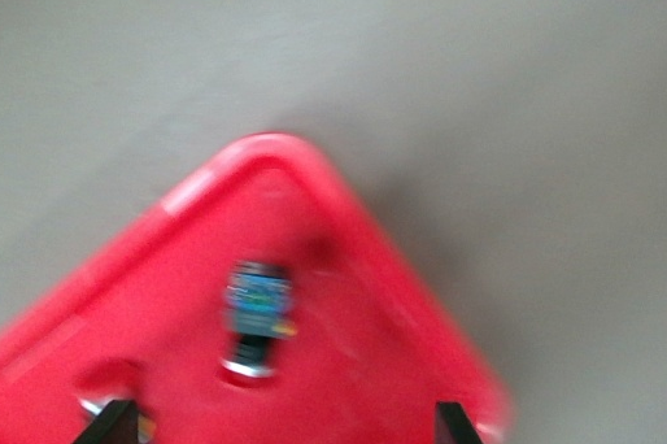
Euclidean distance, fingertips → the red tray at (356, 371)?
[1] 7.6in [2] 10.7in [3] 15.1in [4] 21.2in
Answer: [1] 7.6in
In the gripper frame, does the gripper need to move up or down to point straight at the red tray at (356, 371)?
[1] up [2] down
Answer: [2] down
